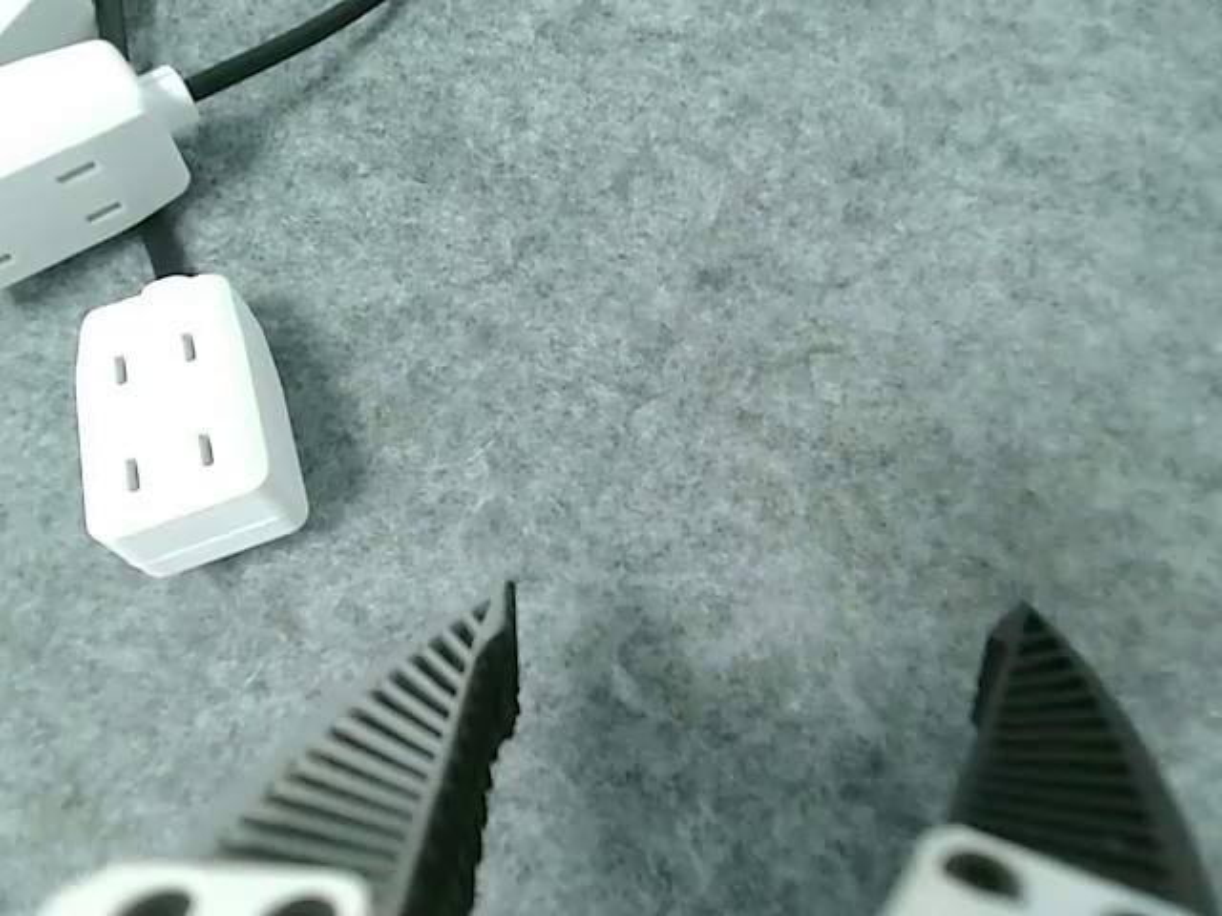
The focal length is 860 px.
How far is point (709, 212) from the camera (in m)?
0.169
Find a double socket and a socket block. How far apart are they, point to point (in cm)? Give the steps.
Double socket: at (186, 424), depth ~ 14.2 cm
Socket block: at (67, 153), depth ~ 15.1 cm
Offset across the image ~ 5.3 cm
Depth offset = 15.1 - 14.2 = 0.9 cm
Straight-line distance = sqrt(offset across the image**2 + depth offset**2) = sqrt(5.3**2 + 0.9**2) = 5.4 cm
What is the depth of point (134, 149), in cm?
15.7
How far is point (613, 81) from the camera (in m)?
0.177
